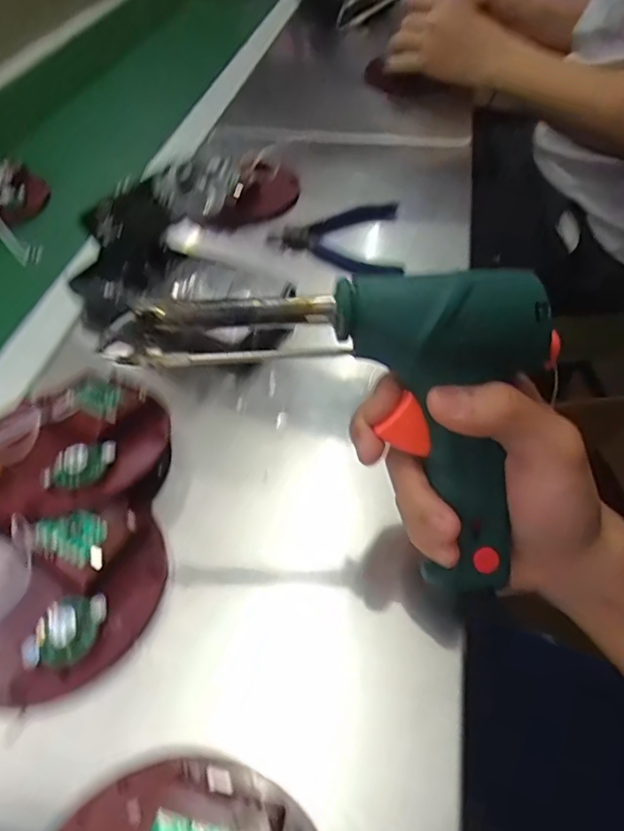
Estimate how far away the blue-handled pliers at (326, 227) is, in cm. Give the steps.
Edge pixels: (267, 238), (404, 272)
True size parallel to the image plane ~ 12.1 cm
Size in the image = sqrt((404 - 267)**2 + (272 - 238)**2) = 141 px
Focal length ~ 580 px
Depth = focal length * true size / size in the image = 580 * 12.1 / 141 = 49.8 cm
